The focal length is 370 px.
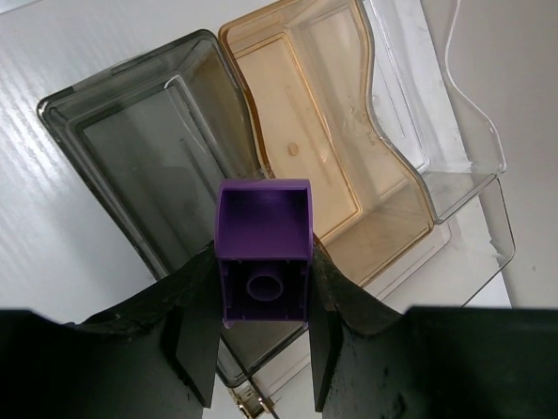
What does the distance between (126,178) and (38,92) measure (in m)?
0.06

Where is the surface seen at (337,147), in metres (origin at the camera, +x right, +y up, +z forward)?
(0.043, 0.046, 0.272)

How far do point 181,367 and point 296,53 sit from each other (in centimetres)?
22.2

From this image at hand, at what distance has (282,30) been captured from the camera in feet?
0.78

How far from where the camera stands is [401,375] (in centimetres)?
4.1

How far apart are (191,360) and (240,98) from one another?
12.4cm

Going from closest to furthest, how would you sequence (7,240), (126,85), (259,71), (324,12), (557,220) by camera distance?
(126,85)
(7,240)
(324,12)
(259,71)
(557,220)

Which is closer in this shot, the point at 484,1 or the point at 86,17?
the point at 86,17

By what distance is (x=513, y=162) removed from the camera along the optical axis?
30.7 centimetres

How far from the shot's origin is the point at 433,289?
0.34m

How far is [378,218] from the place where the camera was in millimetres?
278

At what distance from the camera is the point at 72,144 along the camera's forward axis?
200 mm

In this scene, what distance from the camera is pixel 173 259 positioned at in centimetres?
23.2

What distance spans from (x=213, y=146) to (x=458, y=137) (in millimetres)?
228

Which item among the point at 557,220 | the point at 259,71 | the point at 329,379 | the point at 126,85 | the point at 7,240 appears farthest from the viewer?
the point at 557,220

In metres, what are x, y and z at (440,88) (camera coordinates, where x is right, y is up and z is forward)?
(0.139, 0.104, 0.315)

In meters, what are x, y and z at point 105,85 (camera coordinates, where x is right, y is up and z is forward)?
(-0.073, 0.053, 0.155)

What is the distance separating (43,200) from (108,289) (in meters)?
0.06

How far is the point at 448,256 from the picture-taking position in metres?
0.35

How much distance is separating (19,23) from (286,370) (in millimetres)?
274

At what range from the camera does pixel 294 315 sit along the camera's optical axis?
0.466ft

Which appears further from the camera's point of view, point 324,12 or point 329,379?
point 324,12

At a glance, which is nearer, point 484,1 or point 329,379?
point 329,379
